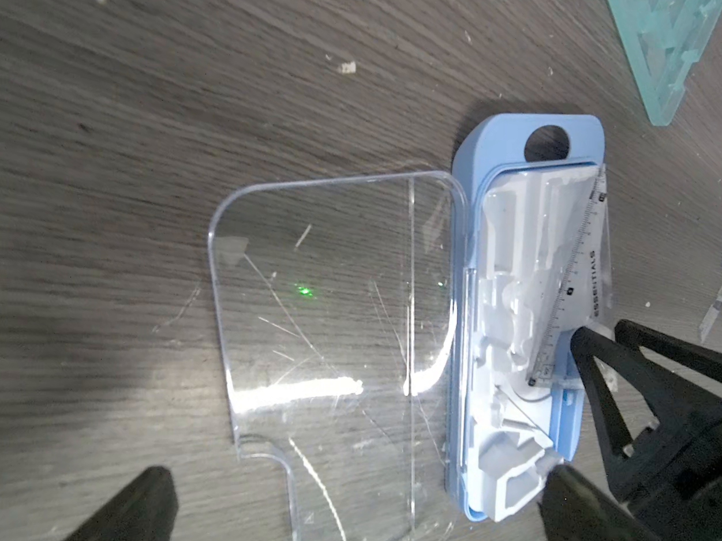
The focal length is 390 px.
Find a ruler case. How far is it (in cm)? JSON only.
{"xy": [494, 141], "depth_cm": 16.0}
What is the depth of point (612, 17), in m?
0.214
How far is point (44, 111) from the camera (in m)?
0.093
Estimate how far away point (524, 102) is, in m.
0.188
